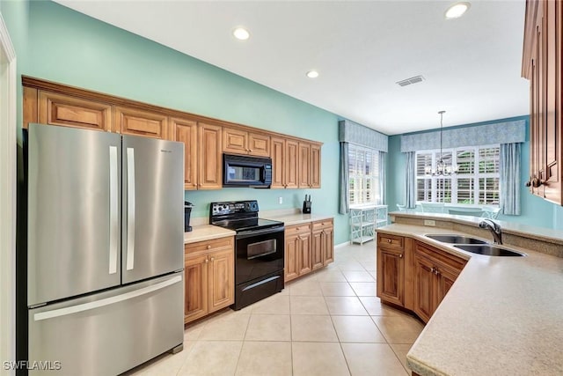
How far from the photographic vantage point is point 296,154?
3.79m

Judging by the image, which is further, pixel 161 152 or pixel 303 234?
pixel 303 234

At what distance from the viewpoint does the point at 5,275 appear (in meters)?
1.32

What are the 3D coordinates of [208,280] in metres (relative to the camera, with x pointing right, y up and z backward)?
(-0.75, -0.94, -2.40)

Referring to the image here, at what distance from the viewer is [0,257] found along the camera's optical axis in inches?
51.4

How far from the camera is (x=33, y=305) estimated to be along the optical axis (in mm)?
1421

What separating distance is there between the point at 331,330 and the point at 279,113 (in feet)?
10.4

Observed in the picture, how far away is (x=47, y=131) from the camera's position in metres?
1.45

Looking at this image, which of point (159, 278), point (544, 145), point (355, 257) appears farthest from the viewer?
point (355, 257)

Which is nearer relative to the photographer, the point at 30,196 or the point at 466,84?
the point at 30,196

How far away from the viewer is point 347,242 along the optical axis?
18.2 feet

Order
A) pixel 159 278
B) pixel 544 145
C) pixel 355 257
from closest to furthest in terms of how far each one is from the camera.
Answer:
pixel 544 145
pixel 159 278
pixel 355 257

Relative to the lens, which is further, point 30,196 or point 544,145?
point 30,196

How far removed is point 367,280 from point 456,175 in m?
4.66

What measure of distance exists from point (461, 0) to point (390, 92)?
6.41ft

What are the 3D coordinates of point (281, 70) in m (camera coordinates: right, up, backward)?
(0.01, 1.57, -3.15)

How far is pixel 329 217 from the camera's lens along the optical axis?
396cm

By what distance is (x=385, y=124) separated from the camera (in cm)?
593

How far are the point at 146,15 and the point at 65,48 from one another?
29.9 inches

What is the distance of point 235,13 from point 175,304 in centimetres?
259

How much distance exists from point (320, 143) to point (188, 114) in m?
2.38

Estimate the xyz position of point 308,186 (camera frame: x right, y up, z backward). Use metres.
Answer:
(0.46, 0.03, -4.03)

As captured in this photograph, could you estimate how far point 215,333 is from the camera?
7.50ft
